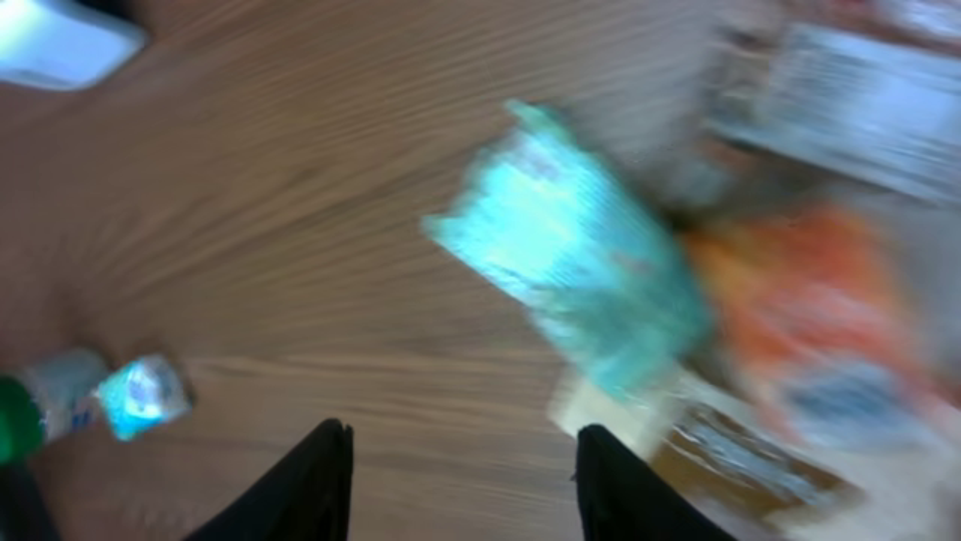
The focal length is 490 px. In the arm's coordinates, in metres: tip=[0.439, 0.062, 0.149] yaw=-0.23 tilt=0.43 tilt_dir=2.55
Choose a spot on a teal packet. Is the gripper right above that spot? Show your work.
Teal packet: pixel (545, 226)
Spot straight below the gripper: (595, 275)
Offset right in the image ≈ -0.024 m
Offset up in the image ≈ 0.018 m
Image right, in the arm's axes = (cos(yaw), sin(yaw)) = (cos(-0.23), sin(-0.23)) = (0.974, -0.228)
Image up, in the arm's axes = (-sin(yaw), cos(yaw)) = (0.228, 0.974)
Move = offset right · image right + offset up · image up = -0.024 · (0.974, -0.228) + 0.018 · (0.228, 0.974) = (-0.019, 0.023) m
Goal = tip + move = (0.439, 0.062) + (-0.019, 0.023) = (0.420, 0.085) m
Distance to move = √((-0.019)² + 0.023²) = 0.030 m
Lined up (within 0.02 m)? 0.030 ≥ 0.02, so no
